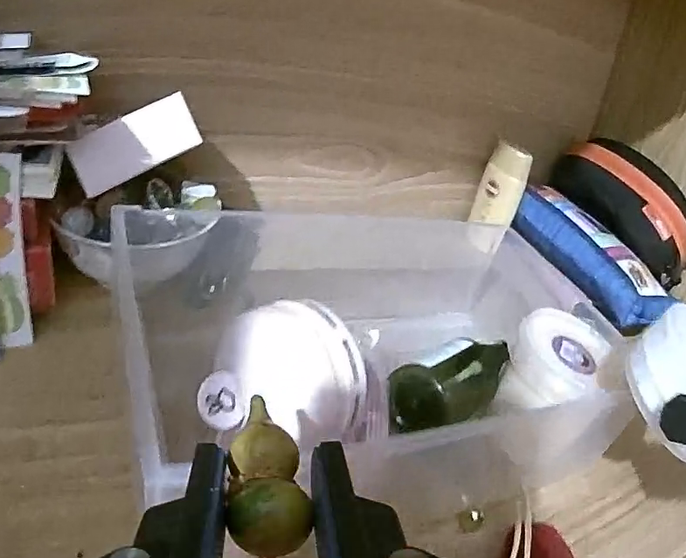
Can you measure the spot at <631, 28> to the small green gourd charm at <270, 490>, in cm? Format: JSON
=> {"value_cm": 57.8}
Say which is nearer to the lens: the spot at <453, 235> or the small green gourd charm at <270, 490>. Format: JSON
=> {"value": "small green gourd charm at <270, 490>"}
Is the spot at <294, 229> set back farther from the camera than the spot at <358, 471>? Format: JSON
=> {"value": true}
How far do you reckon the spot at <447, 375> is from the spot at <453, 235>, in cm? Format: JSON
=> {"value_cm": 12.4}
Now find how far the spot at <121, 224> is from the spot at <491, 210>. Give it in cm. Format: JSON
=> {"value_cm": 33.9}
